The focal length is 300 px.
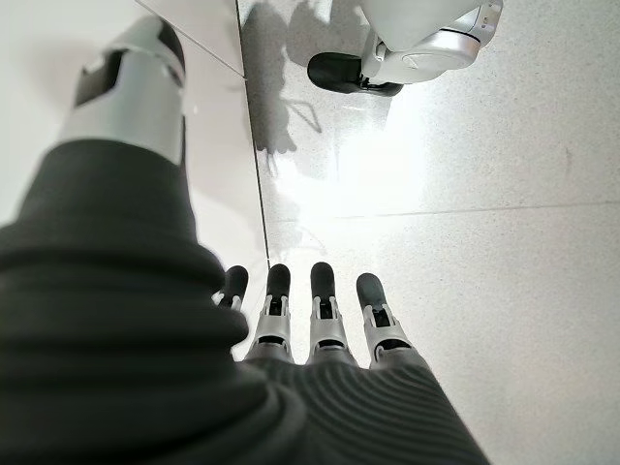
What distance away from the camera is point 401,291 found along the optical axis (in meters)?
0.708

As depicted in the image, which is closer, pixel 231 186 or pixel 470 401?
pixel 231 186

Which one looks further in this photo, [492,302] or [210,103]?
[492,302]

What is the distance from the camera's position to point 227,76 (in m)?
0.498

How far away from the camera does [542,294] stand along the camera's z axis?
691mm

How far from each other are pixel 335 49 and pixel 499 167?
1.318ft

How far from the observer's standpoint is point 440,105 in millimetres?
604

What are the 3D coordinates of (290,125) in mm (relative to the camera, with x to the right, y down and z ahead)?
(1, -185, 628)

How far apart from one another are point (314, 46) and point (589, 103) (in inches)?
20.66

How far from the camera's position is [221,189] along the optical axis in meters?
0.452

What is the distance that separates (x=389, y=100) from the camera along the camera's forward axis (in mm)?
610

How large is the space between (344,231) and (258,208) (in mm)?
198

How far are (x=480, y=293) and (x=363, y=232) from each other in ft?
0.983

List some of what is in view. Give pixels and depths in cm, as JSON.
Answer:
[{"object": "floor", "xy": [504, 223], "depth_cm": 65.6}]

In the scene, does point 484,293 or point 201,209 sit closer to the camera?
point 201,209

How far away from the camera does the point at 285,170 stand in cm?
64.9

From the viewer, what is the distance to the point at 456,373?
75.3cm

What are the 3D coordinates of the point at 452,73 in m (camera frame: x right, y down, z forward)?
(0.309, -0.269, 0.588)
